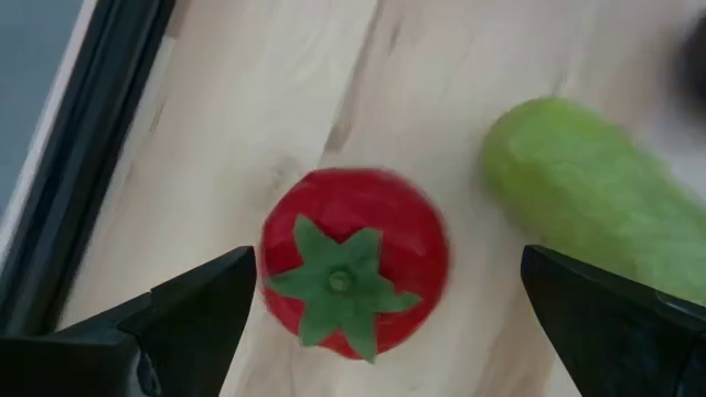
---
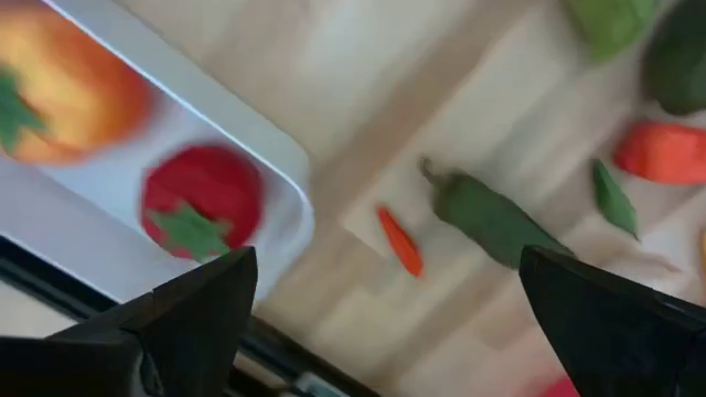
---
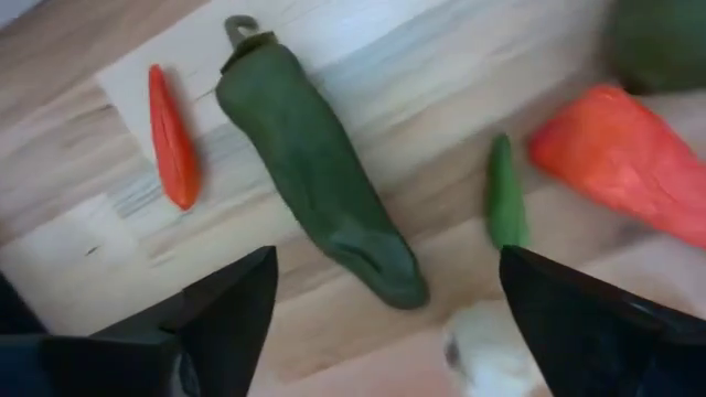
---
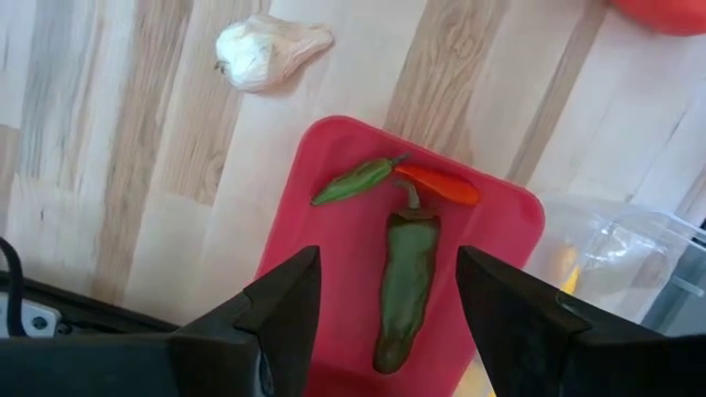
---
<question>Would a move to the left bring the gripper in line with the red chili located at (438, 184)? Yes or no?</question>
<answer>No.</answer>
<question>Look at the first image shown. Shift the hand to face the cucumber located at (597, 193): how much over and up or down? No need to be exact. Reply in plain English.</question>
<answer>Shift it 7 centimetres to the right and 2 centimetres up.</answer>
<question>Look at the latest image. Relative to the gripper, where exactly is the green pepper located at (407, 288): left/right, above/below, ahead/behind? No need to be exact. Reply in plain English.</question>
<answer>Estimate: 2 centimetres to the right, 7 centimetres down and 9 centimetres forward.</answer>
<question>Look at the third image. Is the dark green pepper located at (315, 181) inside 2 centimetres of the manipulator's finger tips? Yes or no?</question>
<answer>No.</answer>
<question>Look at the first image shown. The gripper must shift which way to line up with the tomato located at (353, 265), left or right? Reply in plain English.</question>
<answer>Left, I think.</answer>
